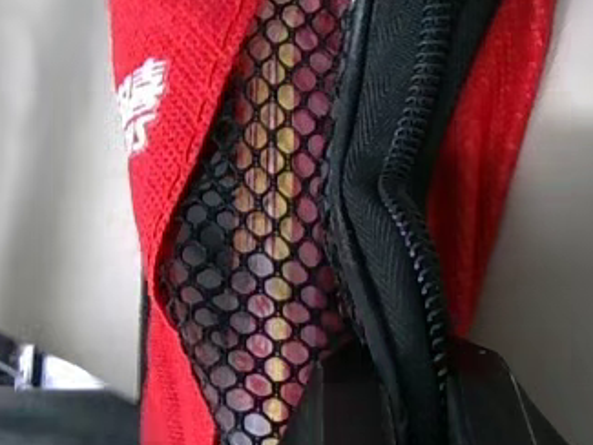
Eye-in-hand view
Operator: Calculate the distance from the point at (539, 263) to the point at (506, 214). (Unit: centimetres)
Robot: 0.9 centimetres
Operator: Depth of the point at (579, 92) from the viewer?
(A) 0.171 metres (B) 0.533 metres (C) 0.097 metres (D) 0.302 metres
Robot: C
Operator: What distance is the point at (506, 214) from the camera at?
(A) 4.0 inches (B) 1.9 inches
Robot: A
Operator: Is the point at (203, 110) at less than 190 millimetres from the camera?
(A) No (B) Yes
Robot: B
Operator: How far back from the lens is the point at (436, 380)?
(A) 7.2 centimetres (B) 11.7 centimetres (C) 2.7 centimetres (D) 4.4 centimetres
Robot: A
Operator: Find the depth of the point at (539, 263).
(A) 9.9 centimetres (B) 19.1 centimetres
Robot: A
